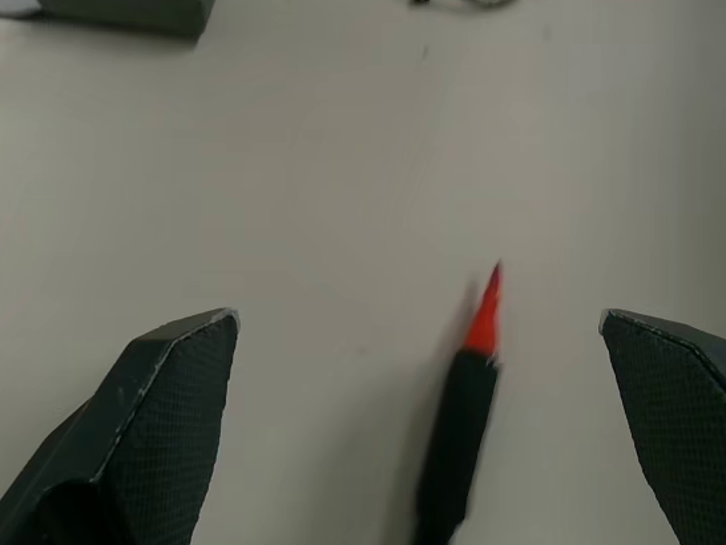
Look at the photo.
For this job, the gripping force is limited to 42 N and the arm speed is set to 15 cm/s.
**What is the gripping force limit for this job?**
The gripping force limit is 42 N.

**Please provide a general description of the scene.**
The view looks down on a plain, pale surface between two dark gripper fingers. A slender object lies between the fingers, and other items are partly visible along the top edge of the image.

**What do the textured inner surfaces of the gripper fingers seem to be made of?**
They seem to be made of a dark, rubber-like material with a fine grid texture.

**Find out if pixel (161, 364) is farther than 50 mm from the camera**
Yes

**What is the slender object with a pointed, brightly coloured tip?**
It appears to be a pen or marker with a black body and a red tip.

